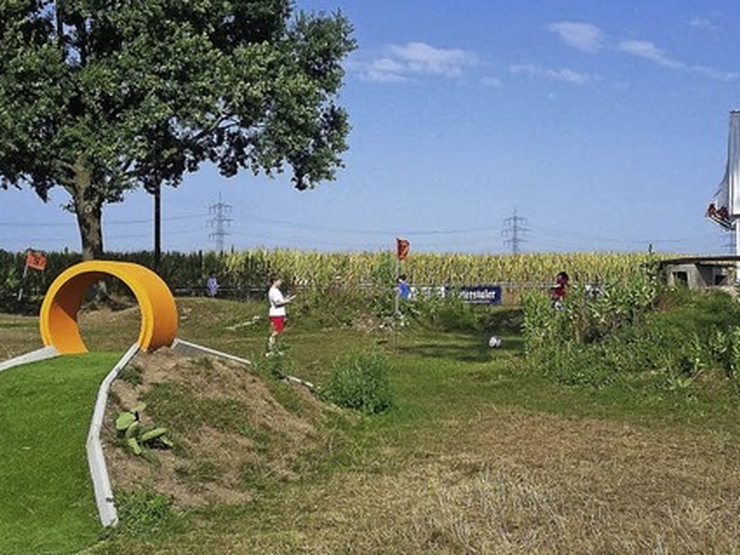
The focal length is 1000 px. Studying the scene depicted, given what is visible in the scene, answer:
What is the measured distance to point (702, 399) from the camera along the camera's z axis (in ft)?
50.1

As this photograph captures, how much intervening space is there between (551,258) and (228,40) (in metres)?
27.6

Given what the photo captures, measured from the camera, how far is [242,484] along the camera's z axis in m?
10.1

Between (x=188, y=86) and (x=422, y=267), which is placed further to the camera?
(x=422, y=267)

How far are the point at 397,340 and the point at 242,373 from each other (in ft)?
45.6

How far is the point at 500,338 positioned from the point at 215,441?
1654 centimetres

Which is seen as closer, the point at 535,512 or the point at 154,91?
the point at 535,512

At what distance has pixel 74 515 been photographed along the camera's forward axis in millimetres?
8666

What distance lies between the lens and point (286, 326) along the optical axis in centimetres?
3042

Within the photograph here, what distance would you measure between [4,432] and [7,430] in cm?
5

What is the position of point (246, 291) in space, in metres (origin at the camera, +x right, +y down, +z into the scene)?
(-5.83, 0.66, 47.30)

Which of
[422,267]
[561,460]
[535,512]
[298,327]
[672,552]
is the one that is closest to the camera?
[672,552]

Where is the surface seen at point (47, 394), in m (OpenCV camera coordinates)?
(-3.63, 1.32, 11.36)

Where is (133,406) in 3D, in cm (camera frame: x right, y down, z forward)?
(-260, 142, 1106)

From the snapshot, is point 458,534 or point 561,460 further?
point 561,460

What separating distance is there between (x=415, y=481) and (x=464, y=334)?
19655mm

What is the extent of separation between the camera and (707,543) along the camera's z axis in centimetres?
705

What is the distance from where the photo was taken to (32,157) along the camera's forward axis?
3571 cm

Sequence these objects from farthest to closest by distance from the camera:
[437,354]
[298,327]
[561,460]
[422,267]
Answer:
[422,267] > [298,327] > [437,354] > [561,460]

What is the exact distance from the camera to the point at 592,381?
16872mm

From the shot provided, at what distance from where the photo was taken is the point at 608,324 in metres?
19.3

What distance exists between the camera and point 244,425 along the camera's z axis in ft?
38.7

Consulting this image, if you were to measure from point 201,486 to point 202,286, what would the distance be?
38576mm
